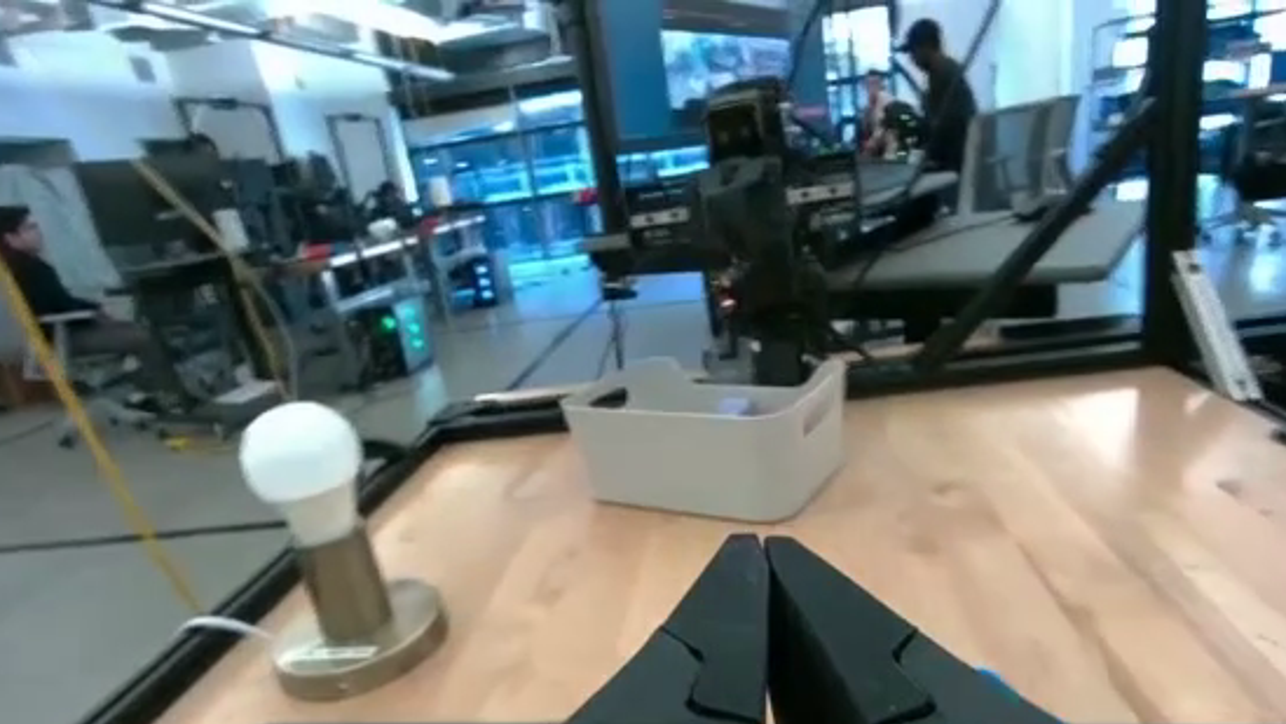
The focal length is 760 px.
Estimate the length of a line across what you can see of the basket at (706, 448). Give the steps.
True size ≈ 20.7 cm
Opposite edges: (574, 438), (841, 442)
Size in the image = sqrt((841 - 574)^2 + (442 - 438)^2) = 267 px
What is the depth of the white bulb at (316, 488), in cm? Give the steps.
True size ≈ 7.7 cm
Opposite edges: (277, 409), (341, 537)
Size in the image = sqrt((341 - 277)^2 + (537 - 409)^2) = 143 px
Distance = focal length * true size / size in the image = 760 * 7.7 / 143 = 40.9 cm
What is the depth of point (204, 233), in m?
4.02
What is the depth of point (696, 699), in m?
0.06
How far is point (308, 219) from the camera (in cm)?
470.6
